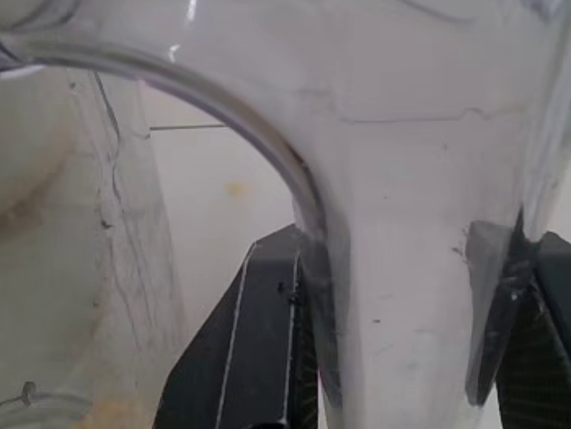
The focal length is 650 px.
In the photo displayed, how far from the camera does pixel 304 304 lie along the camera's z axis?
72 millimetres

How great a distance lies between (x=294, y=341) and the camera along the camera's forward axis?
0.066 m

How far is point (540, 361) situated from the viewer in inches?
2.65

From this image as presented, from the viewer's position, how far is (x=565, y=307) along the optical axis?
0.068m

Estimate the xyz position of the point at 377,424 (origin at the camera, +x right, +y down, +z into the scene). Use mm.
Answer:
(12, 27, 82)

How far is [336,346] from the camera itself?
2.96 inches

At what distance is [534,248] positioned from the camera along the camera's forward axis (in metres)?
0.074

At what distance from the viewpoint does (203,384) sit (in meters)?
0.063

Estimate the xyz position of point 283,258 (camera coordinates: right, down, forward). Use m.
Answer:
(0.000, 0.005, 0.076)

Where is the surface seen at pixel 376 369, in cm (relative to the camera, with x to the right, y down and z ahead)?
(1.1, 1.8, 7.5)

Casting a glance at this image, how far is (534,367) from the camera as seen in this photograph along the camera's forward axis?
0.069m

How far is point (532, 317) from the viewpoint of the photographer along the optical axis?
7.0cm
